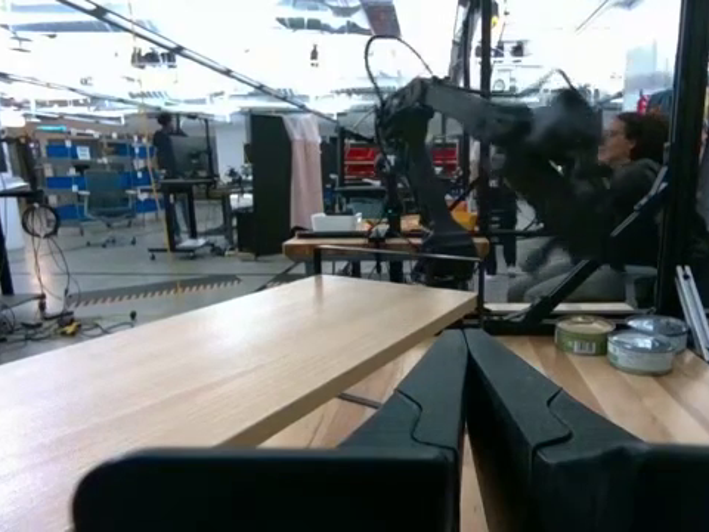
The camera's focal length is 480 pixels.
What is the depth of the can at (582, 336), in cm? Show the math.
Physical span: about 7.0 cm
Edges: (556, 336), (606, 336)
Span in the image = 606 - 556 = 50 px
Depth = focal length * physical span / span in the image = 480 * 7.0 / 50 = 67.2 cm
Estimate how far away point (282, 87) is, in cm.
473.9
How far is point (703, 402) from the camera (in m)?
0.543
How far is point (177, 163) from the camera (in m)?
5.102
